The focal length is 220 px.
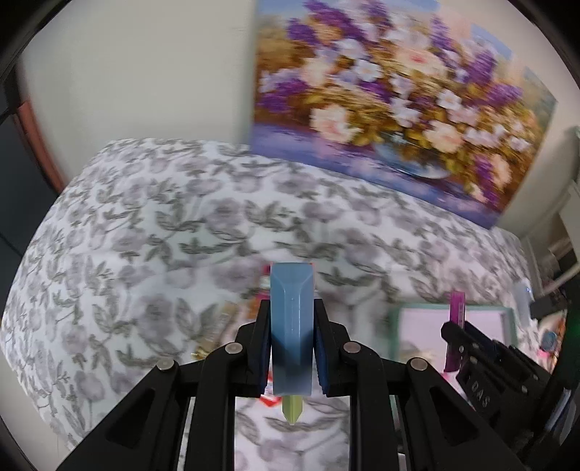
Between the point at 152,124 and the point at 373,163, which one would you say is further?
the point at 152,124

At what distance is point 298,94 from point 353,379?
0.397m

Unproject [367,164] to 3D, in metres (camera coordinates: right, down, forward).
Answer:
(0.148, -0.159, 0.381)

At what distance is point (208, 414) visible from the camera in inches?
1.73

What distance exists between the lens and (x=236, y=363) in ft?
0.225

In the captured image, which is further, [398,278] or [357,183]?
[357,183]

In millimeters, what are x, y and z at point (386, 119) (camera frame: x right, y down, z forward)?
(165, -221, 306)

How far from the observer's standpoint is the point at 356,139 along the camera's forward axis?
1.151ft

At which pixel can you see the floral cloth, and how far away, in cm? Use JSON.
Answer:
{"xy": [144, 235], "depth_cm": 30.7}

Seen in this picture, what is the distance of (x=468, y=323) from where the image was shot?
6.23 inches

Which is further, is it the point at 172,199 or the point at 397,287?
the point at 172,199

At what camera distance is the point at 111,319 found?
230 mm

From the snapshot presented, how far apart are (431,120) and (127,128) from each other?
74.6 centimetres

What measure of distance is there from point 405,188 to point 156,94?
1.999 feet

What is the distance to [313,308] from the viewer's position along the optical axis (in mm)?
92

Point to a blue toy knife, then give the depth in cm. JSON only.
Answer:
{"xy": [291, 326], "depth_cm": 8.9}

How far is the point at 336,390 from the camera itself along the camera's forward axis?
2.44 inches

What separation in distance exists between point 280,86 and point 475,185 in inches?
16.74

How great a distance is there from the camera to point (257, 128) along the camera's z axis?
0.380 m
